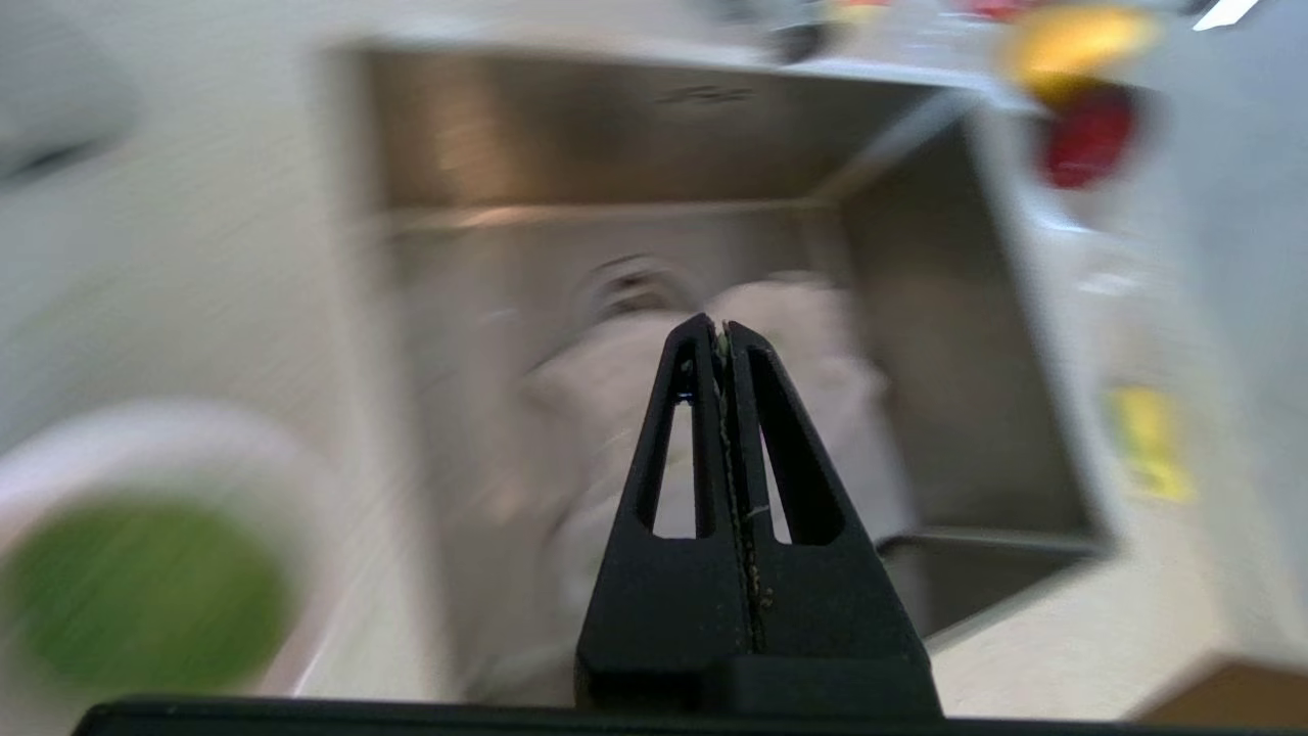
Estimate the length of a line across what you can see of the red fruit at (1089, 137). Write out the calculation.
True span ≈ 5.7 cm
Edges: (1054, 121), (1123, 152)
Span in pixels = √((1123 − 1054)² + (152 − 121)²) = 76 px
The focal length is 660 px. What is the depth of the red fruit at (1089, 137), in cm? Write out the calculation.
Distance = focal length × true span / span in pixels = 660 × 5.7 / 76 = 49.5 cm
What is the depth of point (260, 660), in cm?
24.1
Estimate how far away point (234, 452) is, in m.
0.264
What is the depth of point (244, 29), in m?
0.329
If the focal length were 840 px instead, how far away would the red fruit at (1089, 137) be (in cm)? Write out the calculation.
Distance = focal length × true span / span in pixels = 840 × 5.7 / 76 = 63.0 cm
